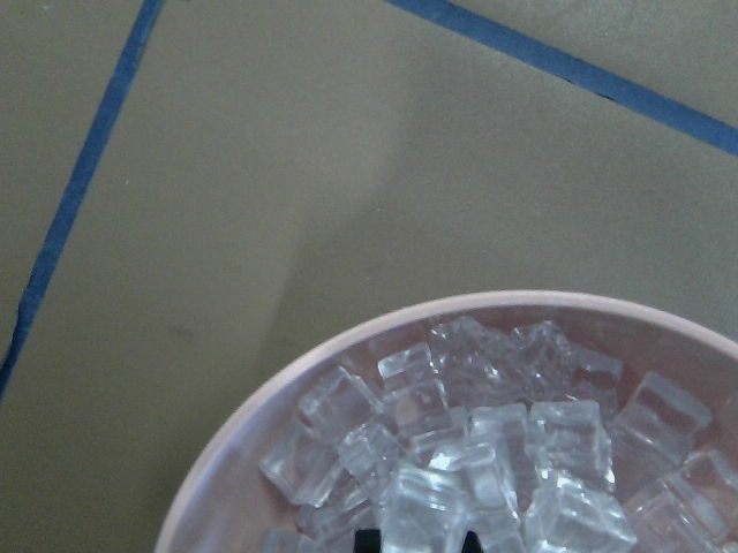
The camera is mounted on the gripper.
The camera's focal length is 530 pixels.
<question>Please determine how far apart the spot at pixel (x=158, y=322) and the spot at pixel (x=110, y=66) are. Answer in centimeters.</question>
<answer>11.5</answer>
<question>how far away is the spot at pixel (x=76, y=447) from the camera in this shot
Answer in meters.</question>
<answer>0.247</answer>
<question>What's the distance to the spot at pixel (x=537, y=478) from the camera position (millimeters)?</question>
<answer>172</answer>
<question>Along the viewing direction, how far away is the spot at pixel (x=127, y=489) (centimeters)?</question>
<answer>24.6</answer>
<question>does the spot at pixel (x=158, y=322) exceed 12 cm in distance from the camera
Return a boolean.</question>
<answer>true</answer>
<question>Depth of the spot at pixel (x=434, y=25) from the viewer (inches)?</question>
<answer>8.8</answer>
